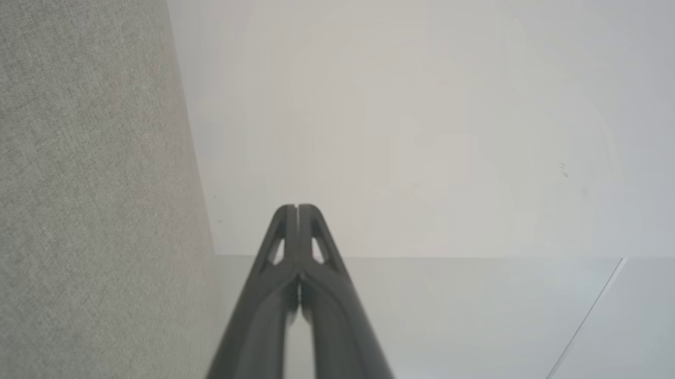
Input: Quick one: depth of the point at column 180, row 329? Answer in cm. Use a full sentence.
Output: The distance between the camera and the point at column 180, row 329 comes out to 36.1 centimeters.
Input: Let me know the depth of the point at column 14, row 209. Answer in cm. Use a full sentence.
Output: The z-distance from the camera to the point at column 14, row 209 is 15.0 centimeters.
Input: From where this photo was taken, how far away is the point at column 140, row 314? Answer in cm. Use a full sentence.
Output: The point at column 140, row 314 lies at roughly 27.4 centimeters from the camera.
Input: The point at column 528, row 46 and the point at column 492, row 169: which is further from the camera? Use a full sentence.
Output: Given the point at column 528, row 46 and the point at column 492, row 169, the farther one from the lens is the point at column 492, row 169.
Input: How far into the scene is the point at column 600, row 19, counting from the camera? Answer in cm. Use a full sentence.
Output: From the viewpoint of this photo, the point at column 600, row 19 is 49.3 centimeters away.
Input: How far into the scene is the point at column 258, row 33, counting from the camera? Answer in cm. Use a full sentence.
Output: Relative to the camera, the point at column 258, row 33 sits at a depth of 48.0 centimeters.
